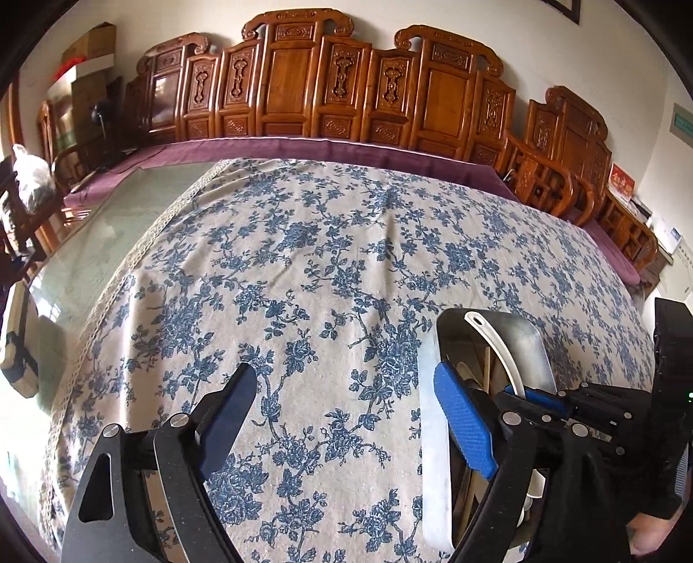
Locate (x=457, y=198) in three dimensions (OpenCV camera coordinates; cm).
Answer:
(23.3, -20.2, 50.0)

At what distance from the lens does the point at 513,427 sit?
0.241 ft

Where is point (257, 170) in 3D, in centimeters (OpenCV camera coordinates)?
(-18.4, -25.9, 49.0)

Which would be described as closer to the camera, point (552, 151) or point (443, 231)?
point (443, 231)

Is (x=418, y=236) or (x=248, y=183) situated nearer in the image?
(x=418, y=236)

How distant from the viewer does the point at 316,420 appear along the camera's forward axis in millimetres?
201

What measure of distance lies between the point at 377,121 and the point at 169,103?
1.107 meters

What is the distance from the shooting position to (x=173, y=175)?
48.1cm

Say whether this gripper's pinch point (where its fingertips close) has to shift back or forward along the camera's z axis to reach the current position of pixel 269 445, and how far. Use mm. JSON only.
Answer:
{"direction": "forward", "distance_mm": 51}

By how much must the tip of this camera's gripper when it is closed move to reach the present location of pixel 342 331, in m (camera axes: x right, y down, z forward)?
(-0.003, 0.001, 0.131)

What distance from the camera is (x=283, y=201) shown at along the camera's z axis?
415 mm

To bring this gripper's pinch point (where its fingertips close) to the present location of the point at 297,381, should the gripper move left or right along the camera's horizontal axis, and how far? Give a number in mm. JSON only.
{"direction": "left", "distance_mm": 42}

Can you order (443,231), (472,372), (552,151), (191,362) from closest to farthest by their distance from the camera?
(191,362) < (472,372) < (443,231) < (552,151)

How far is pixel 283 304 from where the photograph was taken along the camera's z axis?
0.904 ft

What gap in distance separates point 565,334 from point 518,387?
0.222 m

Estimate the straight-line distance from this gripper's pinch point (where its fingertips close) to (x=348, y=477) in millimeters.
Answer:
114

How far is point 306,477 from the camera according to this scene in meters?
0.168

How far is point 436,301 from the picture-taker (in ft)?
0.985

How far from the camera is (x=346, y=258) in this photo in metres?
0.333

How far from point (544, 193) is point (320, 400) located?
98.6 cm

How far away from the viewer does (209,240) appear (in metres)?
0.332

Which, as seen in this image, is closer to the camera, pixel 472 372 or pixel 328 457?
pixel 328 457

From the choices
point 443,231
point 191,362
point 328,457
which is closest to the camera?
point 328,457

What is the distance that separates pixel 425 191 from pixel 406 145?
2.354 feet

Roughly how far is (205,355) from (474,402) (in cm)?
22.8

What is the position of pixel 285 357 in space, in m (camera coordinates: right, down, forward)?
(-0.056, 0.057, 0.236)

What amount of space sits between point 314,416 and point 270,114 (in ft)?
4.080
